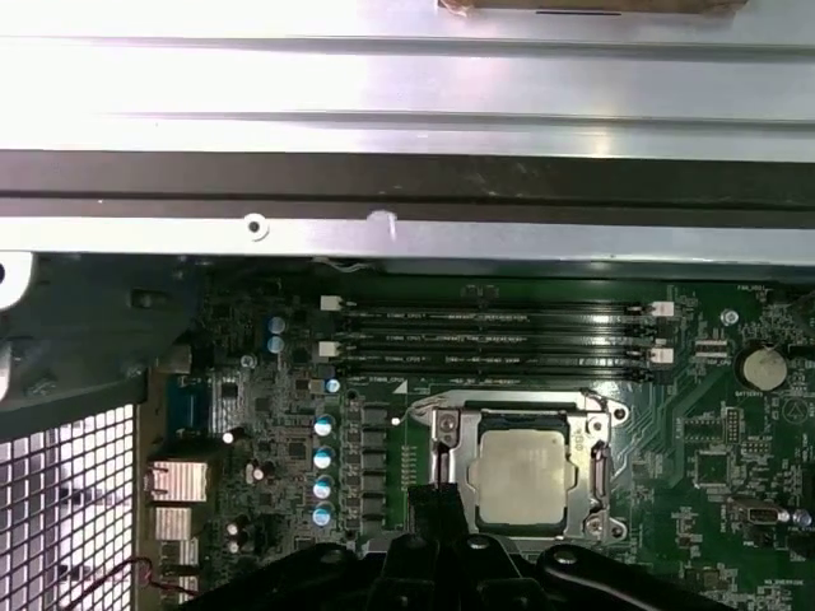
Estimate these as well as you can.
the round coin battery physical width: 2.2 centimetres
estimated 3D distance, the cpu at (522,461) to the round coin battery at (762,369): 11.9 centimetres
